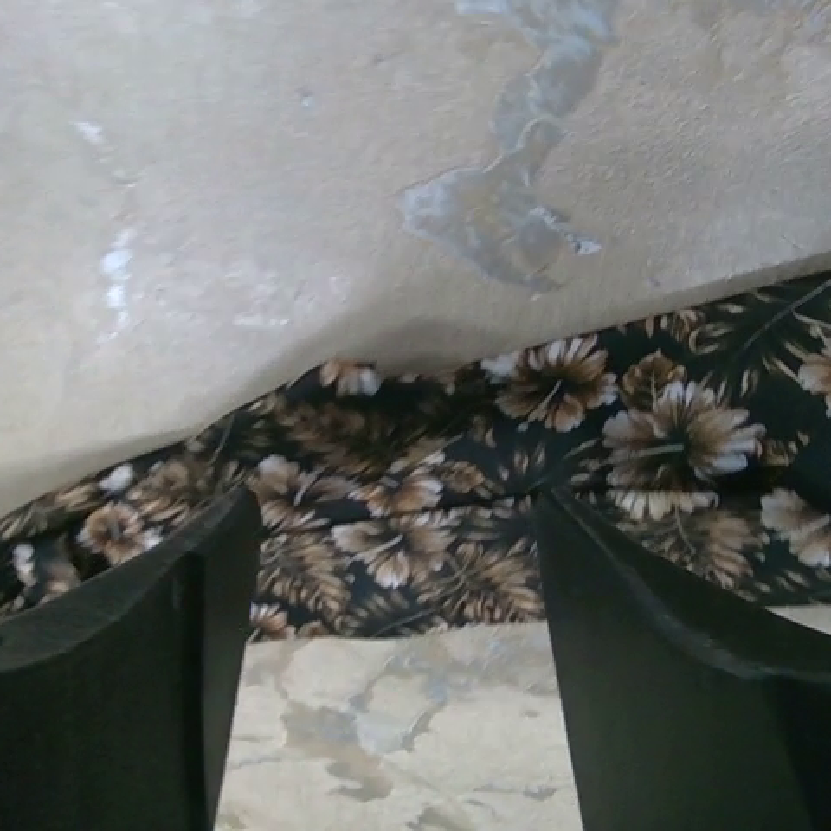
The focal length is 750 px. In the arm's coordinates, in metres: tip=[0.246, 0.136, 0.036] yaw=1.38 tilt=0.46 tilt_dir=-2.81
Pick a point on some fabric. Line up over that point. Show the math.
Fabric: pixel (658, 411)
Where the gripper would land: (417, 459)
Offset right in the image ≈ 0.049 m
Offset up in the image ≈ 0.018 m
Image right, in the arm's axes = (cos(yaw), sin(yaw)) = (cos(1.38), sin(1.38)) = (0.190, 0.982)
Image up, in the arm's axes = (-sin(yaw), cos(yaw)) = (-0.982, 0.190)
Move = offset right · image right + offset up · image up = 0.049 · (0.190, 0.982) + 0.018 · (-0.982, 0.190) = (-0.008, 0.052) m
Target = tip + move = (0.246, 0.136) + (-0.008, 0.052) = (0.238, 0.188) m
Length of the move = √((-0.008)² + 0.052²) = 0.053 m
Lined up to begin with (within 0.02 m)? 0.053 ≥ 0.02, so no
